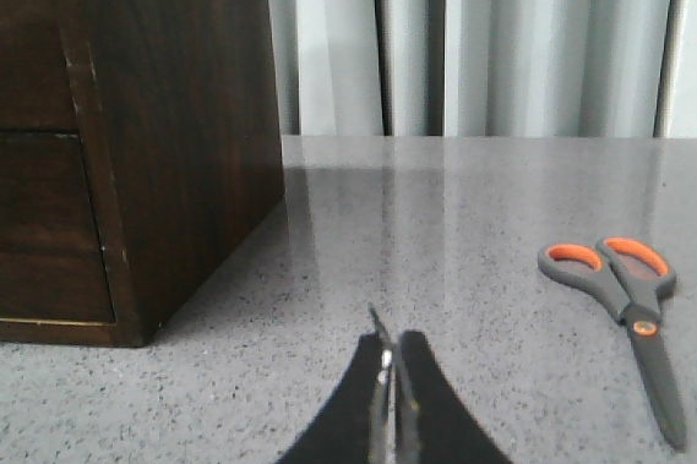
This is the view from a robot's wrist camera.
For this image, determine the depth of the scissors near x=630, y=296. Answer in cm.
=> About 34.0 centimetres.
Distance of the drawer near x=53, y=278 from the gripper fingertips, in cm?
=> About 25.5 centimetres.
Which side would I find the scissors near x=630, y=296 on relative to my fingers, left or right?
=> Right.
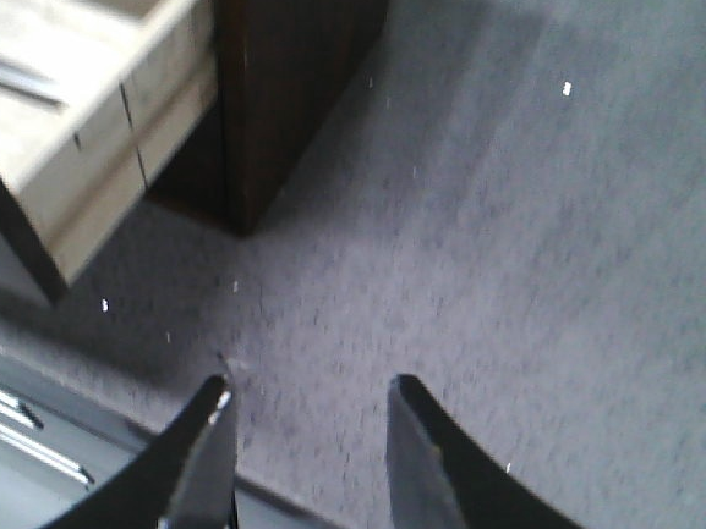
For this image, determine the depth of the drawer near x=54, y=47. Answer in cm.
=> About 27.7 centimetres.
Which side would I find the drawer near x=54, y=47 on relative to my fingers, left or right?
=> Left.
